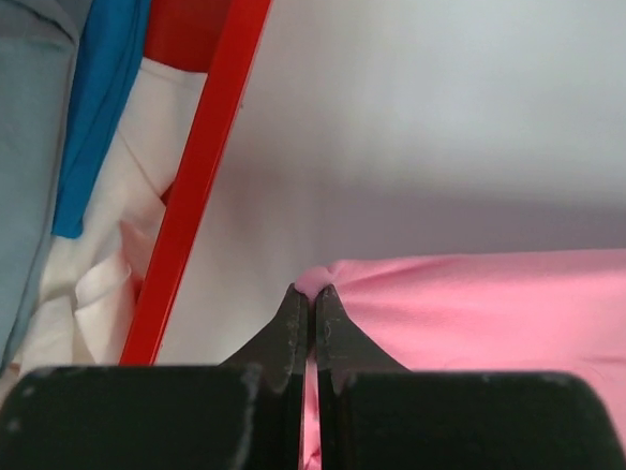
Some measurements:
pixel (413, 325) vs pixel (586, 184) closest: pixel (413, 325)
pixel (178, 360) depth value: 24.5 centimetres
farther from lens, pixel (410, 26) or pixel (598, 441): pixel (410, 26)
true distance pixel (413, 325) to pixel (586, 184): 14.6 centimetres
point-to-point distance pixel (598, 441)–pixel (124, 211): 22.8 centimetres
